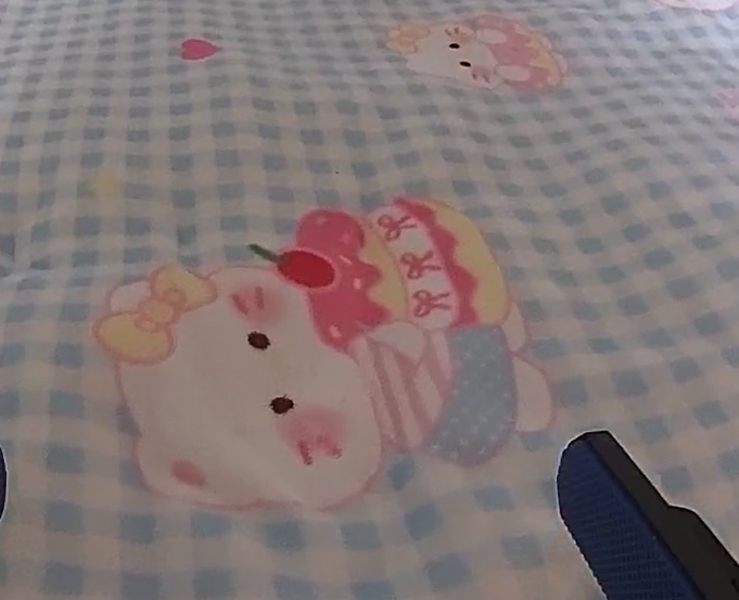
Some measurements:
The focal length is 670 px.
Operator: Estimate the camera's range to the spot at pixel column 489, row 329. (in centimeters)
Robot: Around 35 centimeters.
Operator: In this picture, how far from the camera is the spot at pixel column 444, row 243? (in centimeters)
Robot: Around 40 centimeters.
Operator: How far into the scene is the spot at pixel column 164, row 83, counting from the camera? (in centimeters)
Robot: Around 48 centimeters.
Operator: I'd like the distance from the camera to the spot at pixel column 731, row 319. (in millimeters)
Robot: Around 330 millimeters.
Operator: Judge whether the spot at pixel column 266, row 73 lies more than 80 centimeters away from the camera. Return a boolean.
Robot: False
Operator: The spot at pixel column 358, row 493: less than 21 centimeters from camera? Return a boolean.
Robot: False
